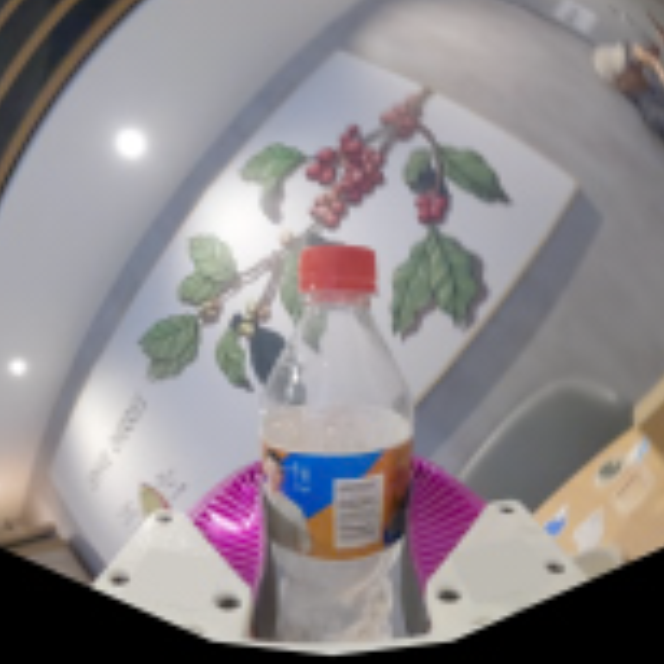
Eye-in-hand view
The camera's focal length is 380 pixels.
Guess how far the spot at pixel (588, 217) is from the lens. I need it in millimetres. 1075 millimetres.
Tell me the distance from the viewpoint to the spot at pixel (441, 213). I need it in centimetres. 122.1 centimetres.
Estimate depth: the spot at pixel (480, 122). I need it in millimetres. 1189 millimetres.
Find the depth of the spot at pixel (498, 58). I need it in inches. 47.1 inches.
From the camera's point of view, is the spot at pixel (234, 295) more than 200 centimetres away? No.
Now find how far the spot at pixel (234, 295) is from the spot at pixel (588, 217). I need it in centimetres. 137.6 centimetres.
